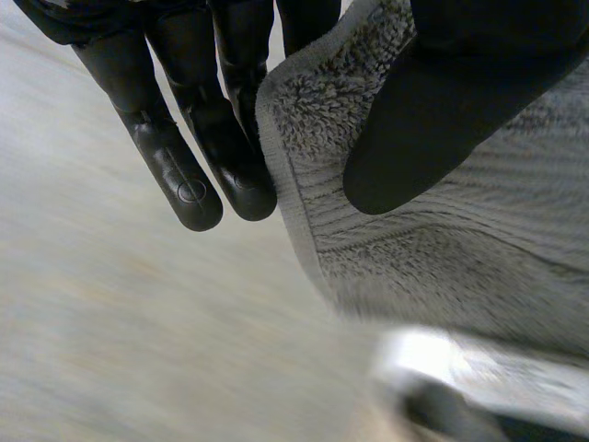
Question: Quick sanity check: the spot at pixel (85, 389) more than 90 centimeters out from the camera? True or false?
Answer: False.

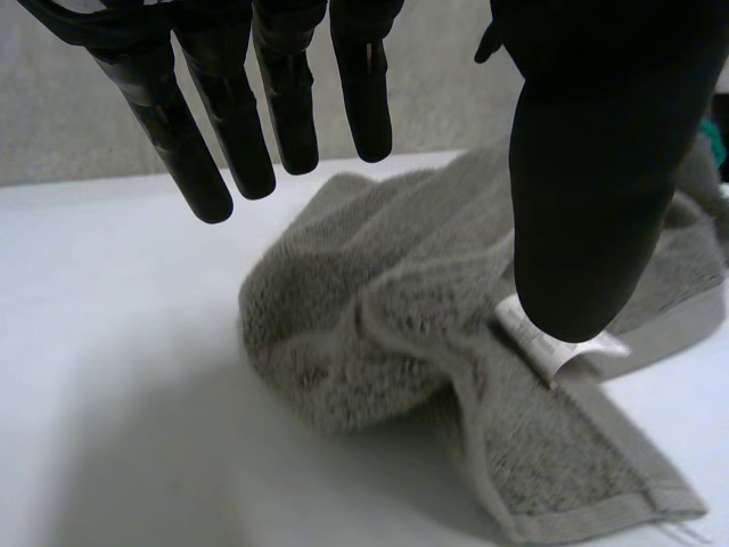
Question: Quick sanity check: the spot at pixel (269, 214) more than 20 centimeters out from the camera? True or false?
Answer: True.

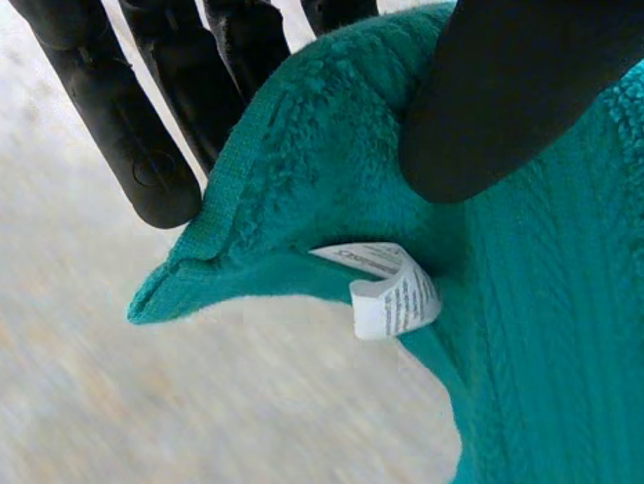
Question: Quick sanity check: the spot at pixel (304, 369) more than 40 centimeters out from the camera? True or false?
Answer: True.

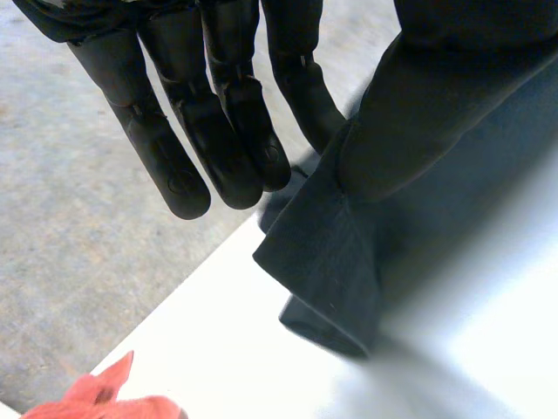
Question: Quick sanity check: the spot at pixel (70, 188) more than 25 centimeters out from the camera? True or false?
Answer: True.

